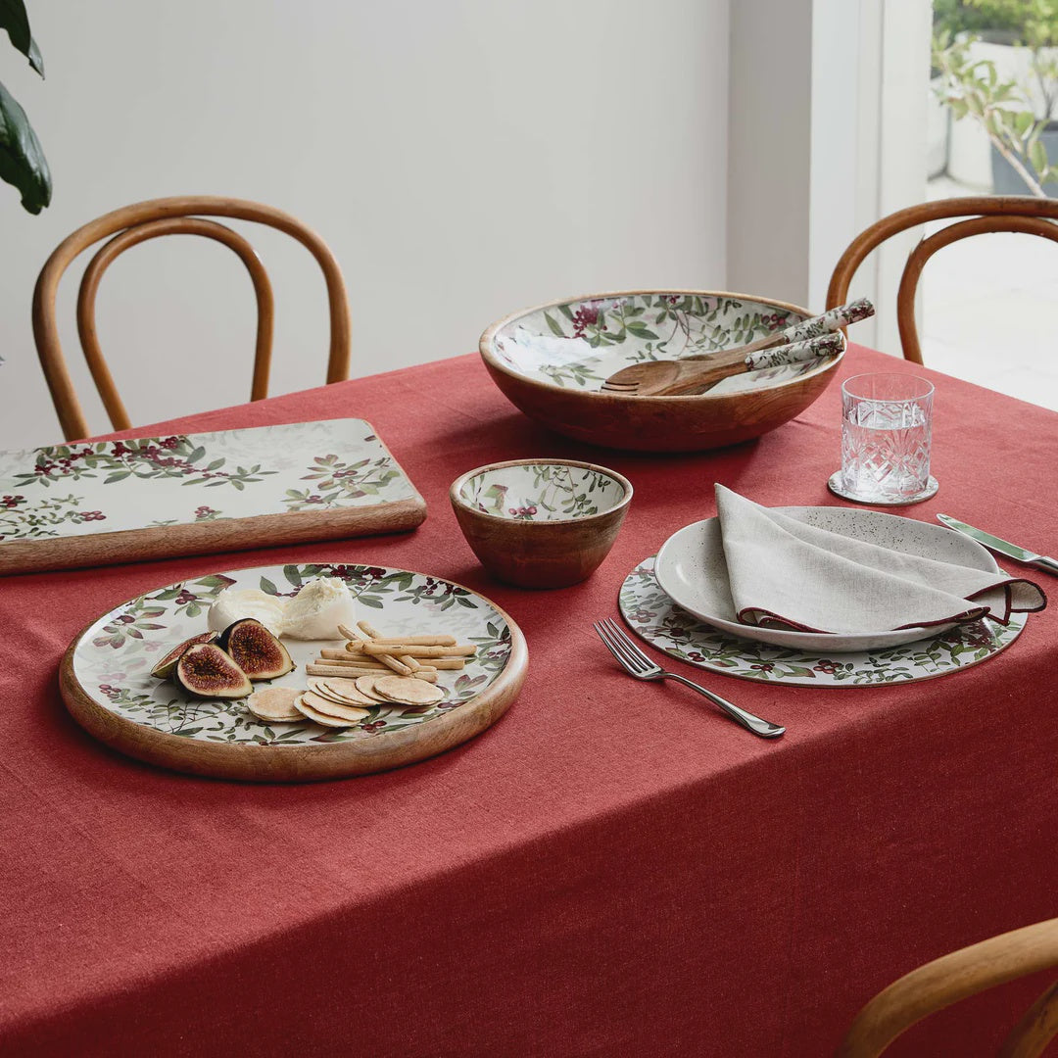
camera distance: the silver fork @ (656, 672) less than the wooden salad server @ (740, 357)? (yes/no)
yes
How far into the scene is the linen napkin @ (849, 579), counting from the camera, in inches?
around 62.6 inches
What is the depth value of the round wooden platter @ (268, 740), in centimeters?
around 142.4 centimeters
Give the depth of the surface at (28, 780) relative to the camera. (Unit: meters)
around 1.423 meters
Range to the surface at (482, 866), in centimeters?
around 133.4 centimeters
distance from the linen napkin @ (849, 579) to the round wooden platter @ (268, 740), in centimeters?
around 47.3 centimeters
